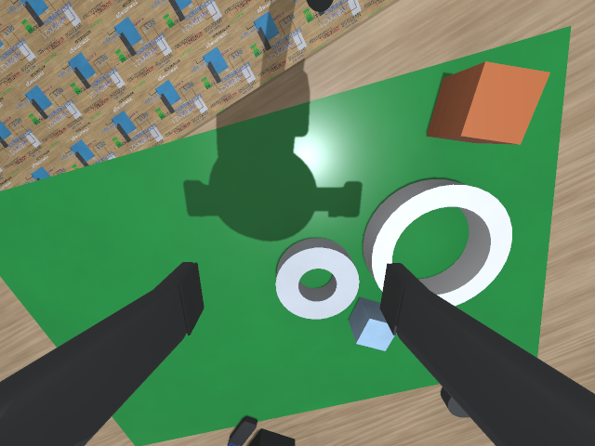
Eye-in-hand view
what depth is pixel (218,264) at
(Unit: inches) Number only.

8.3

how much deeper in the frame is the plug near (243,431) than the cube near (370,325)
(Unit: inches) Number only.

2.9

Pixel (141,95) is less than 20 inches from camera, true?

no

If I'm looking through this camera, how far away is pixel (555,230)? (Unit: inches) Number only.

8.2

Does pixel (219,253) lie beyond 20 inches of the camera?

no

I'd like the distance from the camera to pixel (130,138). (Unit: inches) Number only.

34.1

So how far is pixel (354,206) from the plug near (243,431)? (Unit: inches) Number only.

11.3

